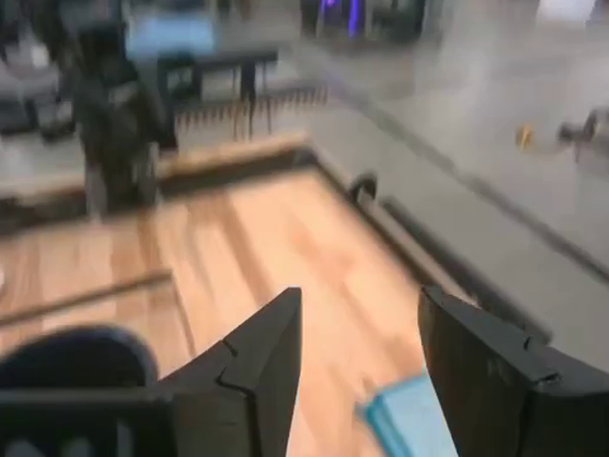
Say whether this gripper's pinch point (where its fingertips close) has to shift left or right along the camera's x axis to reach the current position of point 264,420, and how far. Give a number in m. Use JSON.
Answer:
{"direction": "left", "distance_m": 0.021}

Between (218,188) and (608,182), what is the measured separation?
249.9cm

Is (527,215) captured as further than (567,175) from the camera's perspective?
No

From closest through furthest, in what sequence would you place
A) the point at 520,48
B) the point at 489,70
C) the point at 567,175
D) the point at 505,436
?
the point at 505,436
the point at 567,175
the point at 489,70
the point at 520,48

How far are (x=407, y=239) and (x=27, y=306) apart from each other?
0.553 m

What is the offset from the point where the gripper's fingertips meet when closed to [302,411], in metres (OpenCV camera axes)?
(-0.017, 0.178, 0.332)

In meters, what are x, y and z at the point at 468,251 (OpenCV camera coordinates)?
(0.769, 0.110, 1.893)

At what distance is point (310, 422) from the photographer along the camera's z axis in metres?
0.432

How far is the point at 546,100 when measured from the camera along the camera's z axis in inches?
129.52

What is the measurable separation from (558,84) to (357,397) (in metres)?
4.110

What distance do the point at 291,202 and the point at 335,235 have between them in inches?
4.82

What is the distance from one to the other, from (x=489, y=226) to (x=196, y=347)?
1866 millimetres

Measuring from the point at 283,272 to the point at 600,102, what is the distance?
12.428 ft

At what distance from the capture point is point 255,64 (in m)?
1.107

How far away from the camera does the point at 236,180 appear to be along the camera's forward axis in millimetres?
817

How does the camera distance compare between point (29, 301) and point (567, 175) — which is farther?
point (567, 175)

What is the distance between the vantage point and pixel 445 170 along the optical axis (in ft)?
8.111

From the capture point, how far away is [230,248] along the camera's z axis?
659 millimetres

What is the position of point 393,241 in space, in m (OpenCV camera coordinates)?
(0.141, 0.021, 0.645)

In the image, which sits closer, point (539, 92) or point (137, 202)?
point (137, 202)

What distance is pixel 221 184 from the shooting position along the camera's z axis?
2.639 feet

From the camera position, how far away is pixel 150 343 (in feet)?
1.699

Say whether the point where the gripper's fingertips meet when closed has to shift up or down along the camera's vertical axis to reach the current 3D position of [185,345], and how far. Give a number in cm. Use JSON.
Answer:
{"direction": "down", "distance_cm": 12.6}

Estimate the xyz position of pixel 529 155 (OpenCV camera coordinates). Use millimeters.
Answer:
(1467, -475, 2614)

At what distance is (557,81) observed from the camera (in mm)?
3605

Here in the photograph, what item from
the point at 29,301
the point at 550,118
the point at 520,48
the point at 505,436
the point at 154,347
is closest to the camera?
the point at 505,436

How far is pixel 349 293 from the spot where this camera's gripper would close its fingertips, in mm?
475
